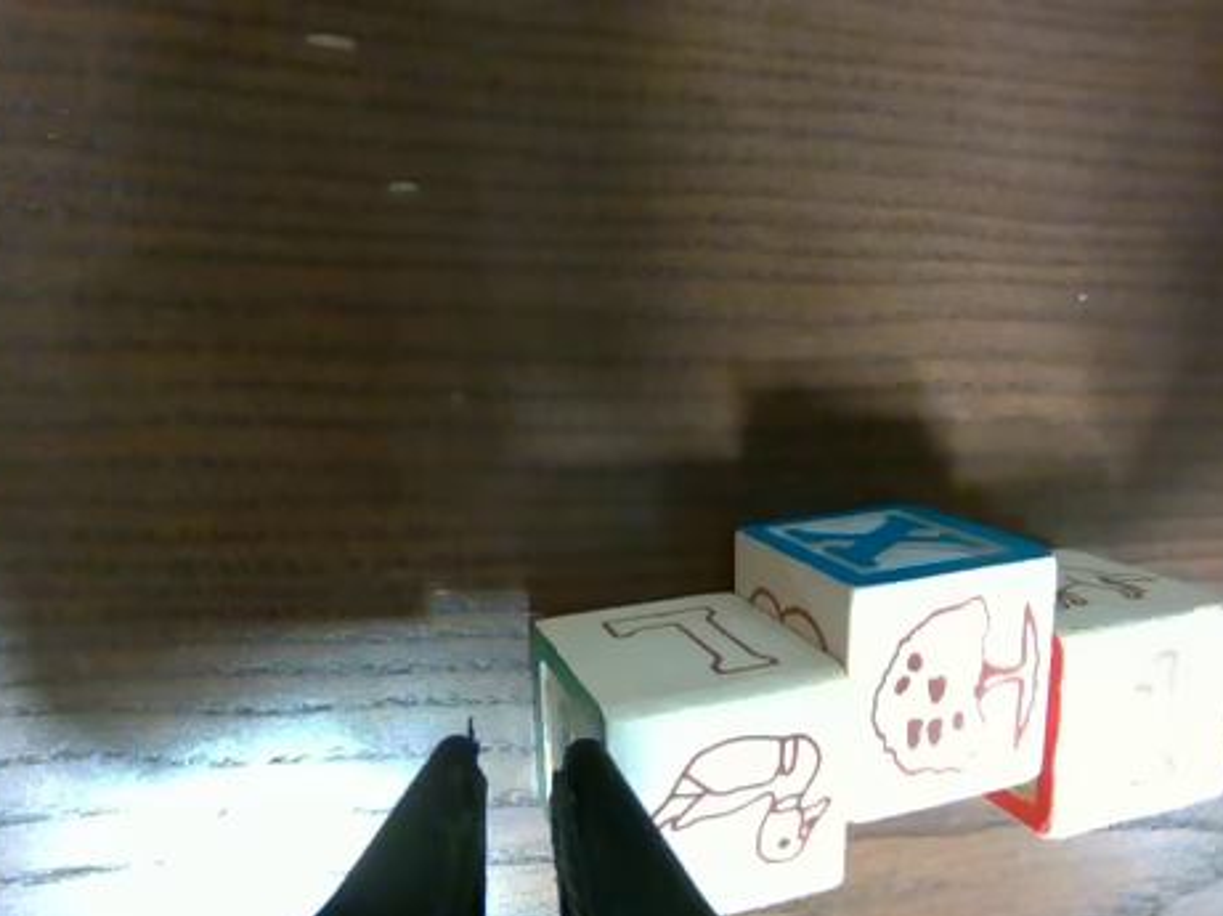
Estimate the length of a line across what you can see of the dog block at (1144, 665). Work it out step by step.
True size ≈ 3.5 cm
Edge pixels: (1100, 827), (1168, 578)
Size in pixels = sqrt((1168 - 1100)^2 + (827 - 578)^2) = 258 px
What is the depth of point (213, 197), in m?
0.099
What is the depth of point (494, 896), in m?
0.125
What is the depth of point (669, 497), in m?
0.121
